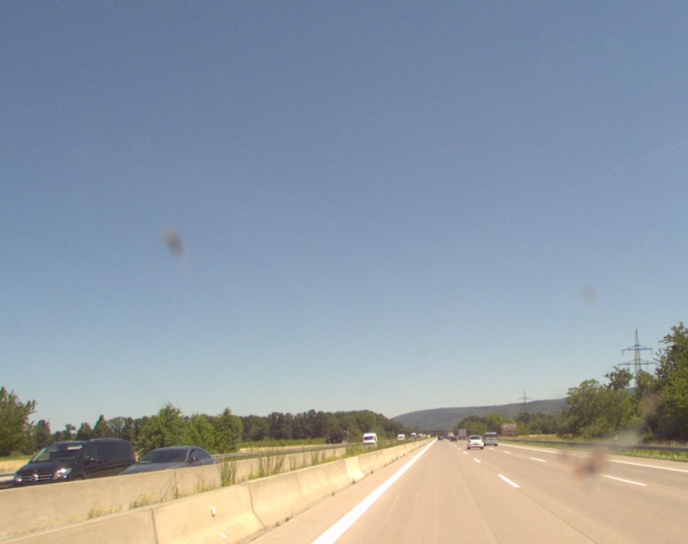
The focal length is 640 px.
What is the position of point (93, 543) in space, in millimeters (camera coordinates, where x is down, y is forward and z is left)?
(2368, 5657, 2211)

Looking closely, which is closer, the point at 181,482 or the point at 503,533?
the point at 503,533

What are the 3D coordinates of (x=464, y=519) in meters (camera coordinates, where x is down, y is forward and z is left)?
(4.25, 10.58, -2.11)

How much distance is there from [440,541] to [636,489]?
9652mm

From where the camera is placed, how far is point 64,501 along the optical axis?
917 centimetres

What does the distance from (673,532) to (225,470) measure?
8.89 m

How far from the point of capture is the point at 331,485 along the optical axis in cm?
1666

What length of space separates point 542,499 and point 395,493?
4.13 metres

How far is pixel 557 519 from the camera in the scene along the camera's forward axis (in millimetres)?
10251

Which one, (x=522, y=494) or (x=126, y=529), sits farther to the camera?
(x=522, y=494)

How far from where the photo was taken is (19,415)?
6421 centimetres

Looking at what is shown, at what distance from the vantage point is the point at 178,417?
6415 centimetres

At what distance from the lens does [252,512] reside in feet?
32.8

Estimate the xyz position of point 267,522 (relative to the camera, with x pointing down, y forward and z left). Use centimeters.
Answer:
(403, 1025, 127)

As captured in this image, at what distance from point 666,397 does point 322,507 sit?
4899 centimetres

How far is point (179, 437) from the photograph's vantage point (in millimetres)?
63264

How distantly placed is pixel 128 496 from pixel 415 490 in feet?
28.0

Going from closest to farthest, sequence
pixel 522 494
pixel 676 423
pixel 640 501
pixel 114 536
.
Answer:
pixel 114 536 → pixel 640 501 → pixel 522 494 → pixel 676 423

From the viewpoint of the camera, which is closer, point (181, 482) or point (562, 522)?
point (562, 522)

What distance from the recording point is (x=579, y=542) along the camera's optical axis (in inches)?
311

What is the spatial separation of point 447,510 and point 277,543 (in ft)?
14.7

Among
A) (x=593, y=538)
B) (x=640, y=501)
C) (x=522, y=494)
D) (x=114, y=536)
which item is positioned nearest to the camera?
(x=114, y=536)

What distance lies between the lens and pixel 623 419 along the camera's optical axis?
70795 millimetres
